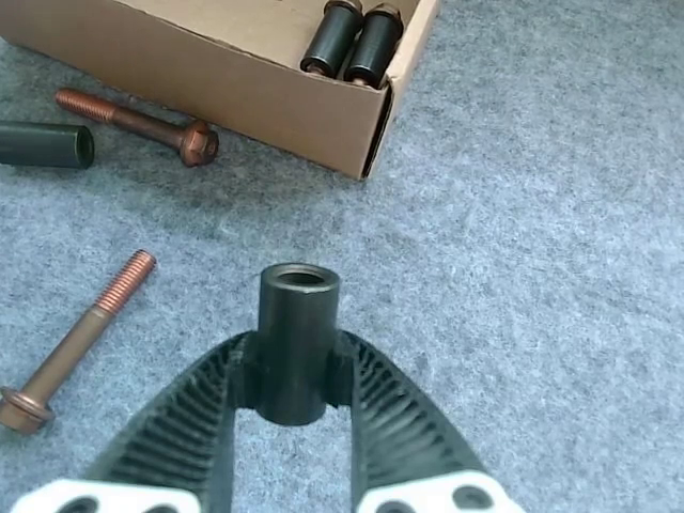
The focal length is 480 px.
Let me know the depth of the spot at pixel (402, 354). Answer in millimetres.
approx. 199 mm
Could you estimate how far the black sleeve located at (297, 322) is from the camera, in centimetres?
approx. 10.9 cm
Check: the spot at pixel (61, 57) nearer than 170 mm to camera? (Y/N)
N
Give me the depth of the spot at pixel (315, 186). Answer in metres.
approx. 0.224 m
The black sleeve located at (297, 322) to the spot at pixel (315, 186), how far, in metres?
approx. 0.124 m
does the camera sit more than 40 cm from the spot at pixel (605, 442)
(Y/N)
N
